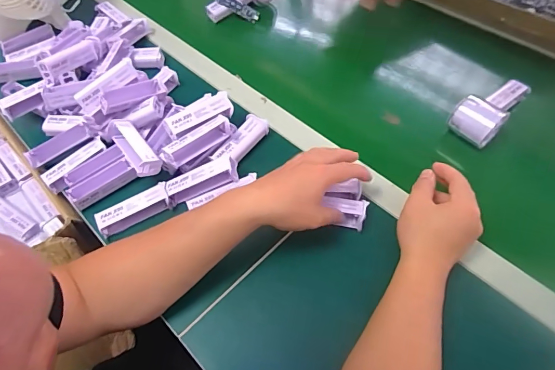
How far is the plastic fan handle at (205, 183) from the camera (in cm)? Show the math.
Edges: (167, 194), (236, 165)
Actual size: about 10.3 cm
Size in pixels = sqrt((236 - 167)^2 + (194 - 165)^2) = 75 px
Focal length: about 390 px
Depth = focal length * actual size / size in pixels = 390 * 10.3 / 75 = 53.6 cm
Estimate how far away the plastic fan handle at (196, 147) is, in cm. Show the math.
Edges: (163, 166), (234, 125)
Actual size: about 11.6 cm
Size in pixels = sqrt((234 - 163)^2 + (166 - 125)^2) = 82 px
Depth = focal length * actual size / size in pixels = 390 * 11.6 / 82 = 55.2 cm
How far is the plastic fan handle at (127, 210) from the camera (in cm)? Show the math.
Edges: (97, 227), (167, 193)
Actual size: about 10.5 cm
Size in pixels = sqrt((167 - 97)^2 + (227 - 193)^2) = 78 px
Depth = focal length * actual size / size in pixels = 390 * 10.5 / 78 = 52.5 cm
